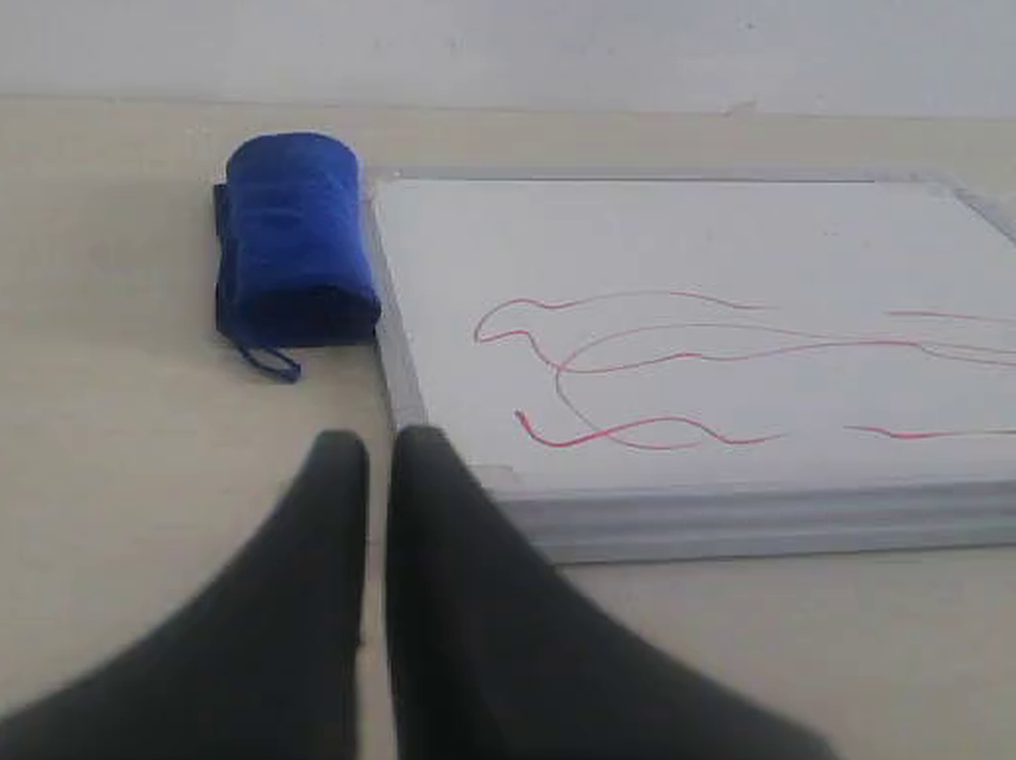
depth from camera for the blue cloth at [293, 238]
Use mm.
448 mm
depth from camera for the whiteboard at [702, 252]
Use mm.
539 mm
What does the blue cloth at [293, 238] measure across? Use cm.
7 cm
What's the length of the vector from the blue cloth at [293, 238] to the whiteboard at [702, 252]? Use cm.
24 cm
